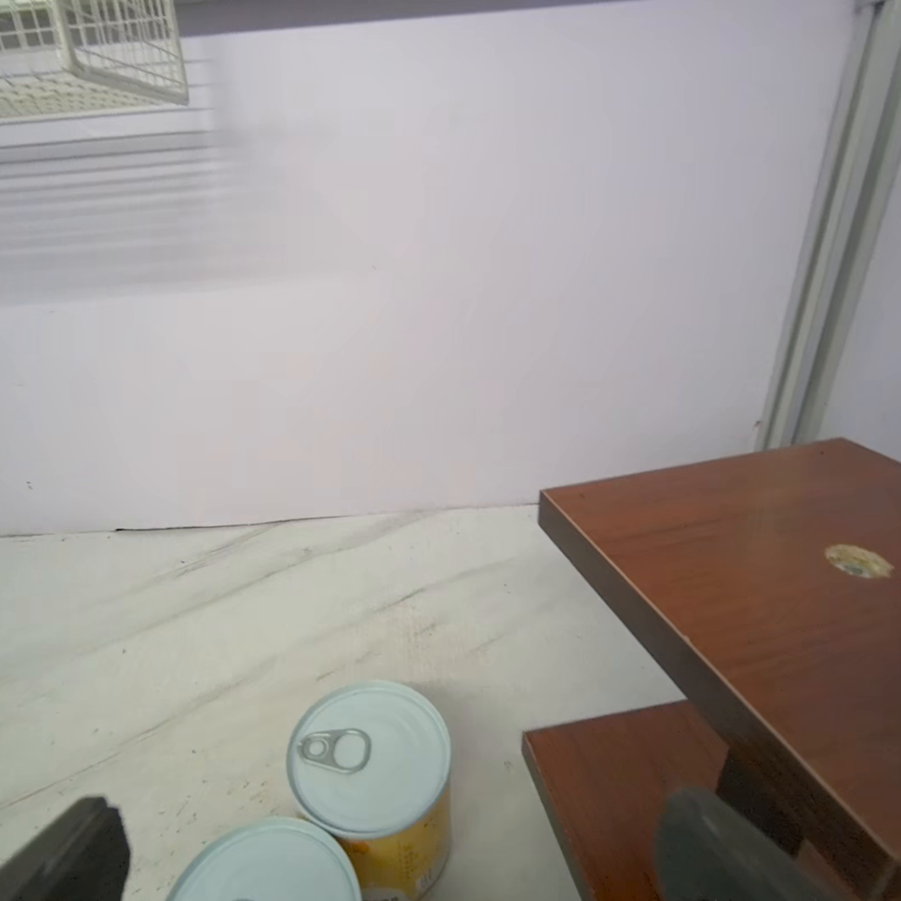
> If we only count the gripper's forward direction, how far is the can located at (x=369, y=747) from the fingertips, in millimetres?
around 124 mm
